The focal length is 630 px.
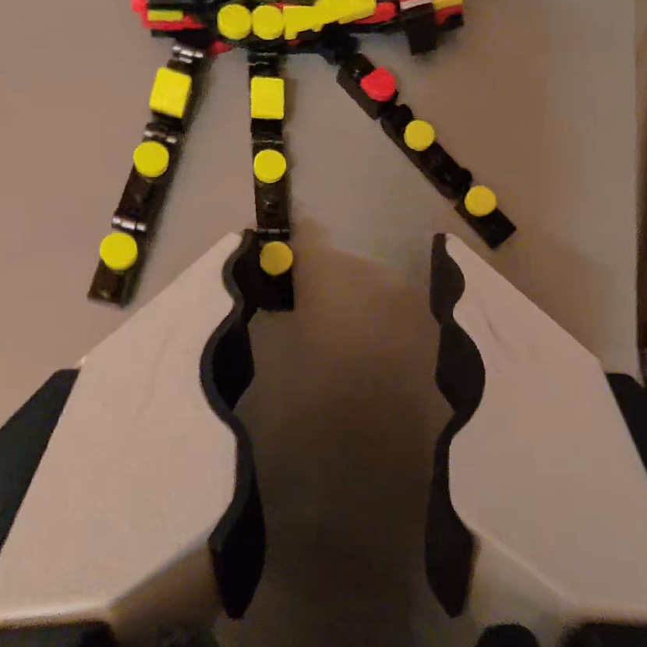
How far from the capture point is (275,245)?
6.10 inches

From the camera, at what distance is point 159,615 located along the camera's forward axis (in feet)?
0.22

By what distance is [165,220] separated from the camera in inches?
6.14

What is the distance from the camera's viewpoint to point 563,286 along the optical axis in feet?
0.56

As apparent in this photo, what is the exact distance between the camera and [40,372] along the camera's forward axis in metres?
0.14
